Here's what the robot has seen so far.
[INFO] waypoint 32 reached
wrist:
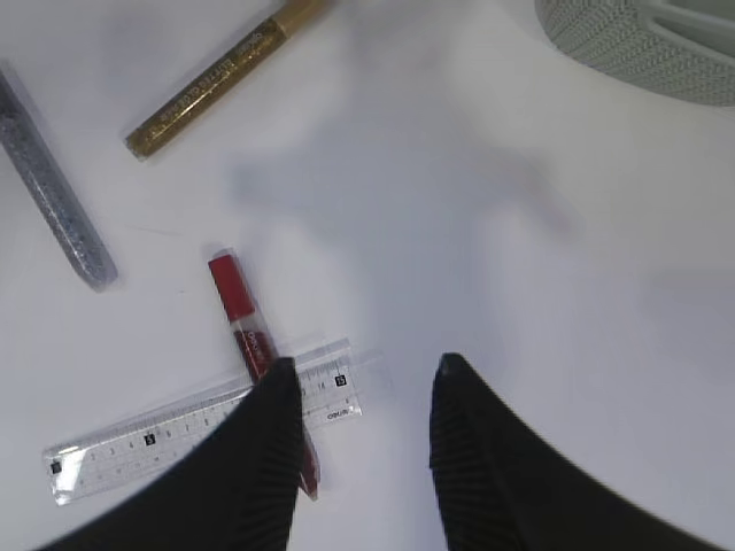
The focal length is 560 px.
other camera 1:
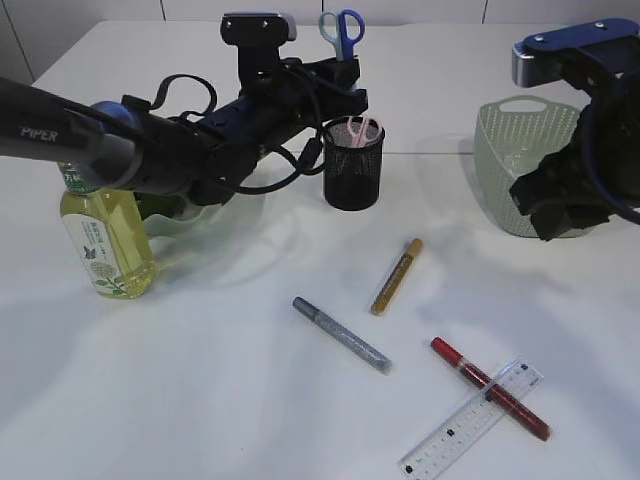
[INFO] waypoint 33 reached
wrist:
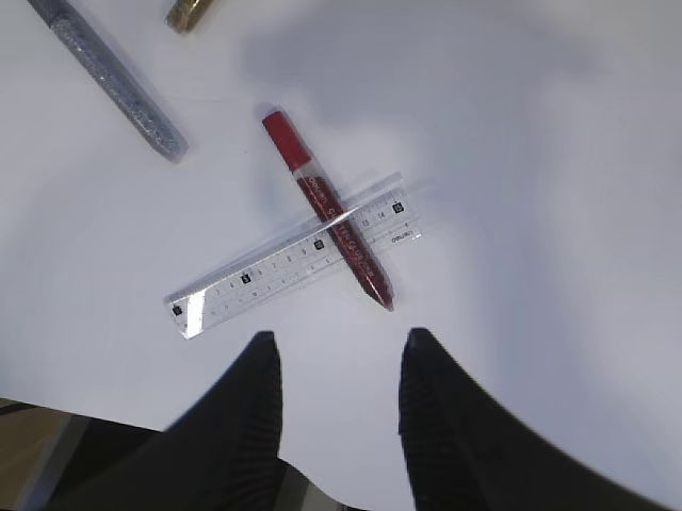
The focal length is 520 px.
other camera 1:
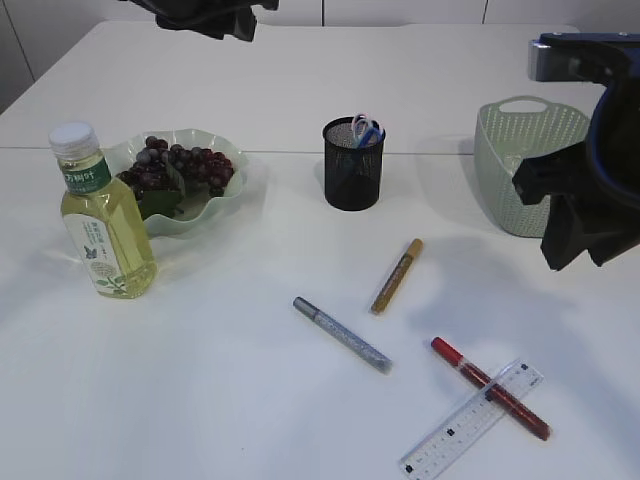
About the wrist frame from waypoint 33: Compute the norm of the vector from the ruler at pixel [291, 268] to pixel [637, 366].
Roughly 210 millimetres.

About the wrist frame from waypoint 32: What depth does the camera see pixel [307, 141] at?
Roughly 301 millimetres.

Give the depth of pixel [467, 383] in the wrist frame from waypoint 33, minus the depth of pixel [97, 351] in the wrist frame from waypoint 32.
-199 millimetres.

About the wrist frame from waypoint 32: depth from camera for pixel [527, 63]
Roughly 309 millimetres.

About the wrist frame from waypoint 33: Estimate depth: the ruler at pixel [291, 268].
Roughly 306 millimetres.

